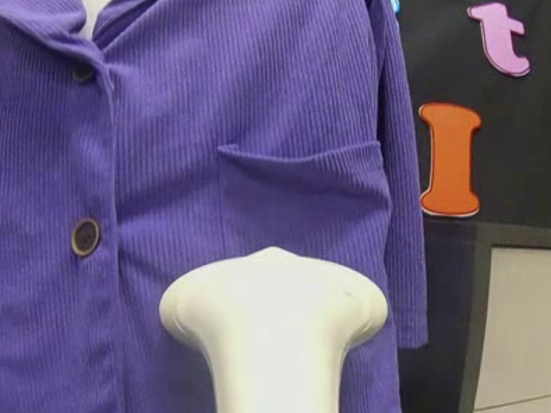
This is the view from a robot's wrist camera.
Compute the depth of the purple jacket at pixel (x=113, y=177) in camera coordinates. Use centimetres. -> 26.7 cm
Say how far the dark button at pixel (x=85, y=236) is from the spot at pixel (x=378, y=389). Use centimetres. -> 22.9 cm
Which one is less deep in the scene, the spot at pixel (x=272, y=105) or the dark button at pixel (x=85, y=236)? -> the dark button at pixel (x=85, y=236)
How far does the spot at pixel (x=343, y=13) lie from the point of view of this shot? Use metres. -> 0.340 m
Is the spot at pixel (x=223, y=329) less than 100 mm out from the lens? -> no
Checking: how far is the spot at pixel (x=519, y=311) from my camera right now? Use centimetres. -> 32.8 cm
